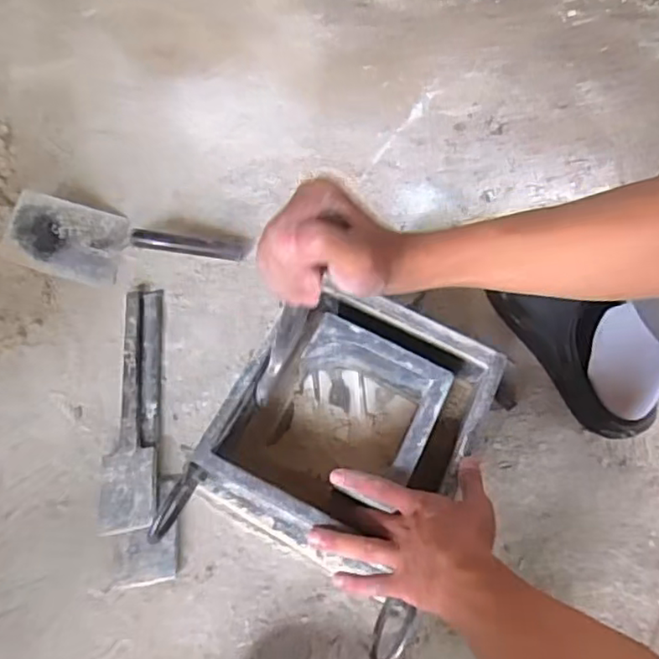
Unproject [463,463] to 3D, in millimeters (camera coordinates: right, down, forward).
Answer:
(125, 119, 575)

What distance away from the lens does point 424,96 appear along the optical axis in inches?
36.07

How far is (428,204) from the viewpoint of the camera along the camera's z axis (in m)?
0.840

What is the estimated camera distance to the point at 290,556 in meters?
0.674

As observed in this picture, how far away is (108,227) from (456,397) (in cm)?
50.0

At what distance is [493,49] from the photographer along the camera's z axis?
986 millimetres

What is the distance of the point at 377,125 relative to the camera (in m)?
0.890

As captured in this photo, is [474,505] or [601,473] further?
[601,473]

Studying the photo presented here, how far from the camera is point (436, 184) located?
851 millimetres

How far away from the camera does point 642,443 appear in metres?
0.707

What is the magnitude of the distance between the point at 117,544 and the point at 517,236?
0.521m

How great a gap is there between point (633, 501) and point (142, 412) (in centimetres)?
55.4

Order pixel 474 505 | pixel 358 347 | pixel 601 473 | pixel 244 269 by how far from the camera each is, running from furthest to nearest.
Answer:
1. pixel 244 269
2. pixel 601 473
3. pixel 358 347
4. pixel 474 505

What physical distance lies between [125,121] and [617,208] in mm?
743

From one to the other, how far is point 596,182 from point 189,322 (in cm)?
60.7

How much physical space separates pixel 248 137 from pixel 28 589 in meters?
0.600

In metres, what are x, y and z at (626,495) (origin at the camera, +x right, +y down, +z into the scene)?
(0.332, 0.181, 0.688)

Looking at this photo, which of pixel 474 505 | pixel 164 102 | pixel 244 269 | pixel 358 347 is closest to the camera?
pixel 474 505

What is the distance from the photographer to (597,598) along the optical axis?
2.119 feet

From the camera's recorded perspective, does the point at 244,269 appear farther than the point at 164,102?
No

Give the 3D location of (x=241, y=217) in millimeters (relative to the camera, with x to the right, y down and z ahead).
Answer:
(-116, -155, 827)

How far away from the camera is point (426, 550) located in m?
0.485
